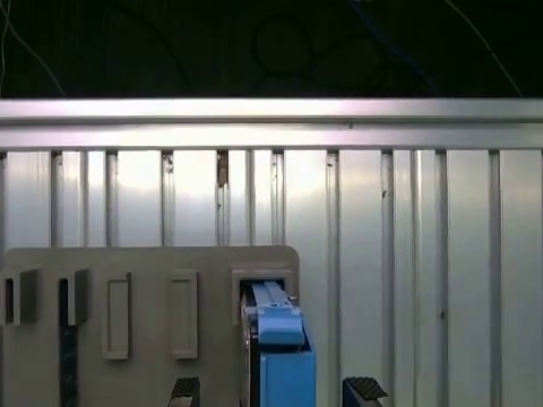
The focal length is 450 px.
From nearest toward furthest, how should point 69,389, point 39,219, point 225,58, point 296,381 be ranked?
point 296,381, point 69,389, point 39,219, point 225,58

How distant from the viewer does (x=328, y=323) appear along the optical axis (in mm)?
324

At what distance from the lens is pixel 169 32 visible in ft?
3.764

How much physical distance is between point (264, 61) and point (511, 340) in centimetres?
96.9

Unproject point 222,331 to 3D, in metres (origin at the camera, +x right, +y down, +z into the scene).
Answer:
(-0.034, 0.089, 0.307)

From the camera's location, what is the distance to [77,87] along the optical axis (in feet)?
3.698

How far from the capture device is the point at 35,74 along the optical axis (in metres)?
1.121

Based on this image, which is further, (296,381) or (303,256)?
(303,256)

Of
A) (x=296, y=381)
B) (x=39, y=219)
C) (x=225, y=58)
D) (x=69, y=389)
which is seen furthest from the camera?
(x=225, y=58)

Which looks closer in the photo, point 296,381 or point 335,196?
point 296,381

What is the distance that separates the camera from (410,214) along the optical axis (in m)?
0.333

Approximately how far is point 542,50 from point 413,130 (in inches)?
44.48

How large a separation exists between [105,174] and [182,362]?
144 mm

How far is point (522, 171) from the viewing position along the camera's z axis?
13.41 inches

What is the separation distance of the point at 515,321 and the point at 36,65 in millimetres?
1193

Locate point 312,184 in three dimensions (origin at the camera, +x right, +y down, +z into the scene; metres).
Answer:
(0.029, -0.013, 0.329)

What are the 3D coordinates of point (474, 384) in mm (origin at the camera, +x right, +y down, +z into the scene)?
(148, 133, 329)

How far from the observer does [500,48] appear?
1.215m

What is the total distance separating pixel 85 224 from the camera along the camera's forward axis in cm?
31.5

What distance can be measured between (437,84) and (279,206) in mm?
1011

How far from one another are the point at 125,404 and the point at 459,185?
286mm

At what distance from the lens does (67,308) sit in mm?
283

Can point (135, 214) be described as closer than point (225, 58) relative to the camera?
Yes
